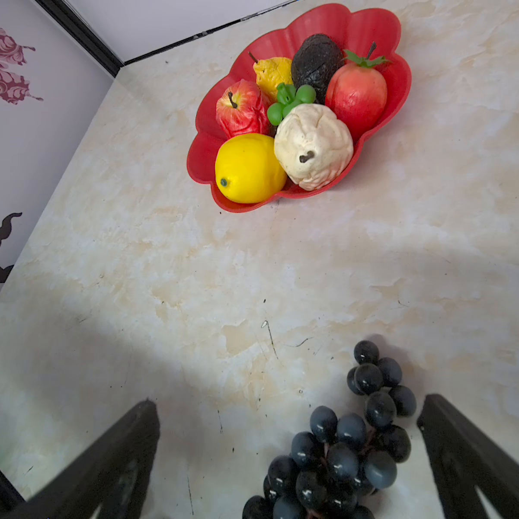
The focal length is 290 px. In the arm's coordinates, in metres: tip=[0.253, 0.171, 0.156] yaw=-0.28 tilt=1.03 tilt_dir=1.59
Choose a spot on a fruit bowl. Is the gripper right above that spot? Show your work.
Fruit bowl: at (354, 29)
Spot straight below the gripper: (366, 418)
Error right in the picture ~ 0.032 m (measured in the arm's xy plane; from this camera angle, the point appears left of the landing spot)
Error up in the picture ~ 0.342 m
Picture right, in the arm's axes = (cos(yaw), sin(yaw)) = (cos(-0.28), sin(-0.28)) = (0.961, -0.276)
Picture up, in the arm's axes = (-sin(yaw), cos(yaw)) = (0.276, 0.961)
Move = error right * picture right + error up * picture up = 0.032 * (0.961, -0.276) + 0.342 * (0.276, 0.961) = (0.125, 0.320) m
Goal = tip + move = (0.253, 0.171) + (0.125, 0.320) = (0.378, 0.491) m
Length of the move = sqrt(0.125**2 + 0.320**2) = 0.344 m
Lined up (within 0.02 m)? 0.344 >= 0.02, so no
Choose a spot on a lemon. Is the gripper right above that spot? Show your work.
Lemon: at (250, 175)
Spot straight below the gripper: (366, 418)
Error right in the picture ~ -0.074 m
Error up in the picture ~ 0.178 m
Picture right, in the arm's axes = (cos(yaw), sin(yaw)) = (cos(-0.28), sin(-0.28)) = (0.961, -0.276)
Picture up, in the arm's axes = (-sin(yaw), cos(yaw)) = (0.276, 0.961)
Move = error right * picture right + error up * picture up = -0.074 * (0.961, -0.276) + 0.178 * (0.276, 0.961) = (-0.022, 0.191) m
Goal = tip + move = (0.253, 0.171) + (-0.022, 0.191) = (0.231, 0.362) m
Length of the move = sqrt((-0.022)**2 + 0.191**2) = 0.192 m
Lined up (within 0.02 m)? 0.192 >= 0.02, so no
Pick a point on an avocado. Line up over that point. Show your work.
Avocado: at (319, 56)
Spot straight below the gripper: (366, 418)
Error right in the picture ~ -0.004 m
Error up in the picture ~ 0.305 m
Picture right, in the arm's axes = (cos(yaw), sin(yaw)) = (cos(-0.28), sin(-0.28)) = (0.961, -0.276)
Picture up, in the arm's axes = (-sin(yaw), cos(yaw)) = (0.276, 0.961)
Move = error right * picture right + error up * picture up = -0.004 * (0.961, -0.276) + 0.305 * (0.276, 0.961) = (0.080, 0.294) m
Goal = tip + move = (0.253, 0.171) + (0.080, 0.294) = (0.333, 0.465) m
Length of the move = sqrt(0.080**2 + 0.294**2) = 0.305 m
Already lined up (within 0.02 m)? 0.305 >= 0.02, so no
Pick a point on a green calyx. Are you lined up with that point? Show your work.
Green calyx: at (362, 62)
Spot straight below the gripper: (366, 418)
Error right in the picture ~ 0.036 m
Error up in the picture ~ 0.257 m
Picture right, in the arm's axes = (cos(yaw), sin(yaw)) = (cos(-0.28), sin(-0.28)) = (0.961, -0.276)
Picture up, in the arm's axes = (-sin(yaw), cos(yaw)) = (0.276, 0.961)
Move = error right * picture right + error up * picture up = 0.036 * (0.961, -0.276) + 0.257 * (0.276, 0.961) = (0.106, 0.237) m
Goal = tip + move = (0.253, 0.171) + (0.106, 0.237) = (0.359, 0.408) m
Length of the move = sqrt(0.106**2 + 0.237**2) = 0.260 m
Lined up (within 0.02 m)? 0.260 >= 0.02, so no
